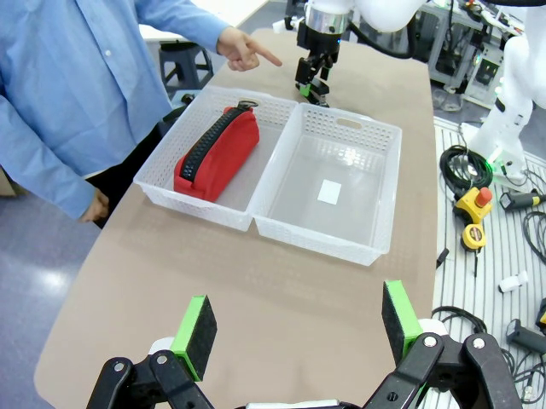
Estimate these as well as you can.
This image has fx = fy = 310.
Which is more close to camera, pixel (72, 325) or pixel (109, 117)?

pixel (72, 325)

For my depth test, please say which of pixel (72, 36) and pixel (475, 352) is the farther object.

pixel (72, 36)

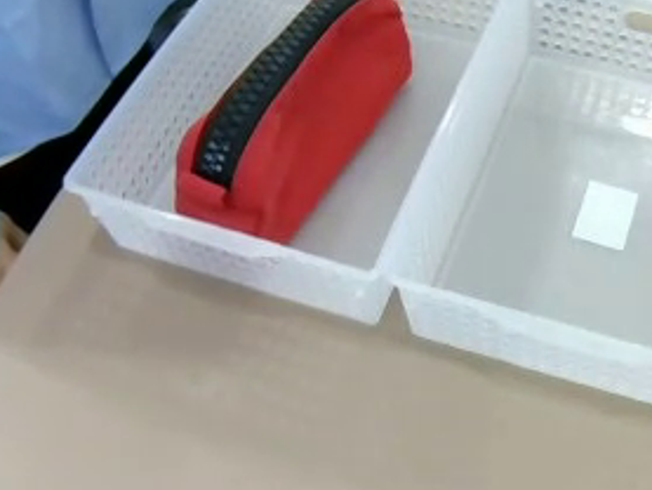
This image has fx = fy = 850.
Which is more close to camera, pixel (429, 85) or pixel (205, 144)?

pixel (205, 144)

